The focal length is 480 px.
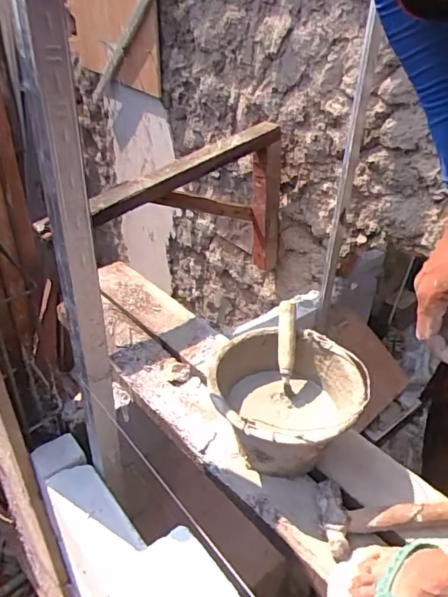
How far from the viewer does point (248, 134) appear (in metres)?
1.24

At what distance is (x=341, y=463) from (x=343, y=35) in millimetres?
904

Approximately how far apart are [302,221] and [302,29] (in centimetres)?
48.0

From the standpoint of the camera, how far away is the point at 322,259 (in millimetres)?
1368

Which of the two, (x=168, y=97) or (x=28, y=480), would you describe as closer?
(x=28, y=480)

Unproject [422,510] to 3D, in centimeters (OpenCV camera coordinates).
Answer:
(30.6, 32.7, 74.3)

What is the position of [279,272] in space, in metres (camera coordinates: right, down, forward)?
(0.176, -0.081, 1.540)

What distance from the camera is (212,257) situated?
1.79m

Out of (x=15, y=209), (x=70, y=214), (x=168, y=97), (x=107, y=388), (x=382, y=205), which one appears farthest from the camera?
(x=168, y=97)

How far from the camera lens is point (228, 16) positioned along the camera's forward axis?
51.44 inches

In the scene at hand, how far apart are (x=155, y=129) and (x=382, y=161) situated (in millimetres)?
961

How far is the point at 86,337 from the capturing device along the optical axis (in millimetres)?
595

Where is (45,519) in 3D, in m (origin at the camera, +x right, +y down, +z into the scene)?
(-0.317, 0.392, 0.852)

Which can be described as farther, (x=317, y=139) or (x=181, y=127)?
(x=181, y=127)

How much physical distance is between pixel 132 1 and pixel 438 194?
119.1cm

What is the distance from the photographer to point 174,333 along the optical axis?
114.0 centimetres

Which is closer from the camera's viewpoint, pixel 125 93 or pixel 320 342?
pixel 320 342

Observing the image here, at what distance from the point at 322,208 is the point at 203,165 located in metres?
0.35

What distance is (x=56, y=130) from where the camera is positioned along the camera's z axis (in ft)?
1.53

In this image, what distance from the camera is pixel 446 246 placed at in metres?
0.46

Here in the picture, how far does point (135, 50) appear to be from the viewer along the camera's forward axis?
1666 mm

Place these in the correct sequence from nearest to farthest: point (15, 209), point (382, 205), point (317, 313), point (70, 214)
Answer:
point (70, 214) → point (15, 209) → point (382, 205) → point (317, 313)

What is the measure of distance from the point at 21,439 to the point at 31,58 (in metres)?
0.59
